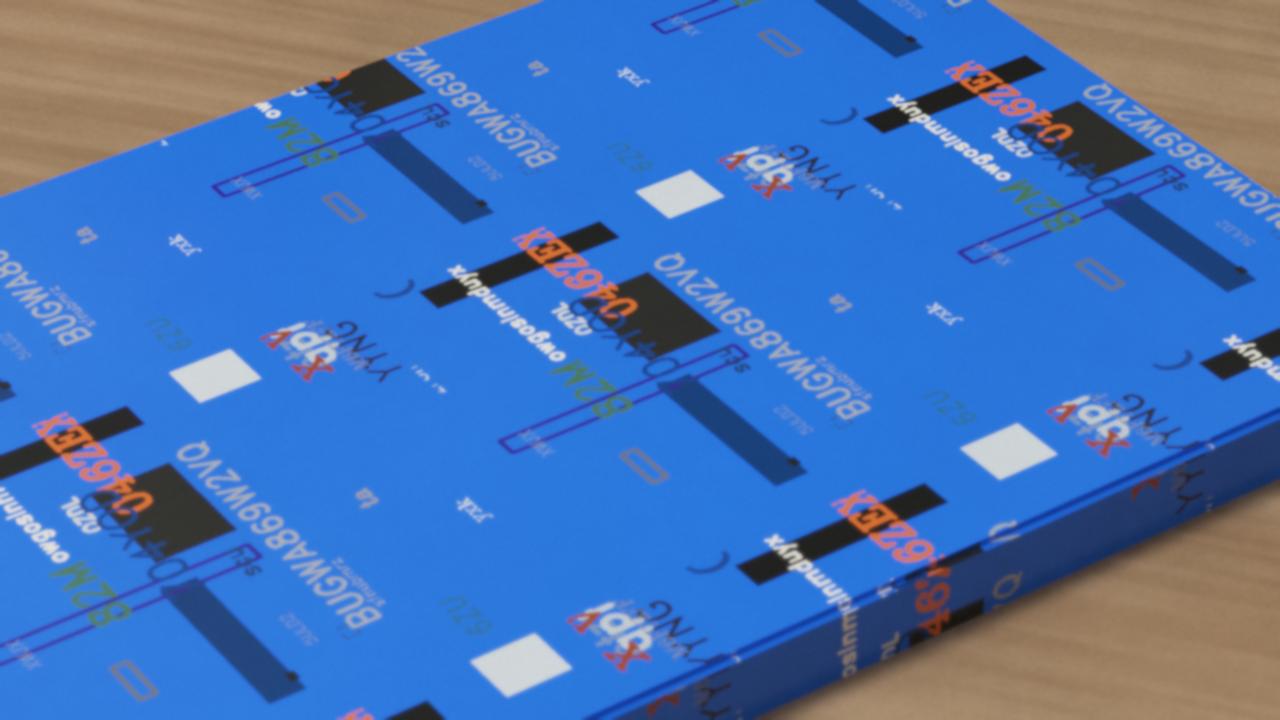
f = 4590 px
> does pixel (484, 515) sit closer to the lens than pixel (621, 20) does
Return a boolean.
True
> What depth does the camera see pixel (1137, 445) at? No need to be exact.
58cm.
> What distance separates pixel (705, 32) from the camera? No need to be exact.
67cm.
> Depth to pixel (952, 557), please. No need to be exact.
57cm.
> How far into the scene is pixel (1152, 41), counting from the camera? No need to be exact.
68cm.
